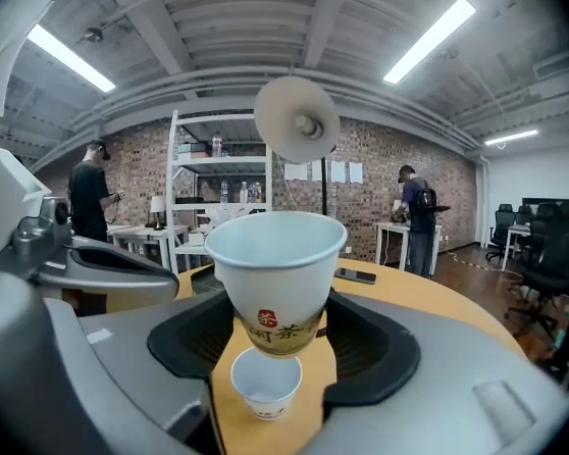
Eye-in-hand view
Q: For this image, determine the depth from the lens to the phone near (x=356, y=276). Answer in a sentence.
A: Its depth is about 0.51 meters.
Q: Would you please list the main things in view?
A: Paper cups, gripper, table, lamp, shelves, bottles, chairs, two people
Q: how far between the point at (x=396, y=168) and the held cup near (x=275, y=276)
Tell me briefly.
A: 2.83 meters
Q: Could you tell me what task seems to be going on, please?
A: The gripper seems to be stacking or unstacking paper cups.
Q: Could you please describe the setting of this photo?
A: It is an indoor workspace with a brick wall, shelves, desks and office chairs.
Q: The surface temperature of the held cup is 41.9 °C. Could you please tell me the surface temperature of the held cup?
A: 41.9 °C
